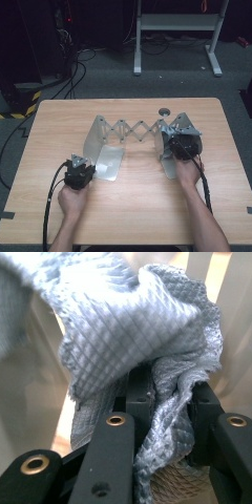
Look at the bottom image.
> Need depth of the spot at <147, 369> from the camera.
10.2 cm
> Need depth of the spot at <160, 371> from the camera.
9.5 cm
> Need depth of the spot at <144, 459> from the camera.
7.2 cm
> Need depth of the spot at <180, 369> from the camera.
9.5 cm
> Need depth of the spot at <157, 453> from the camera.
7.2 cm
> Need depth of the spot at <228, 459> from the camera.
6.2 cm
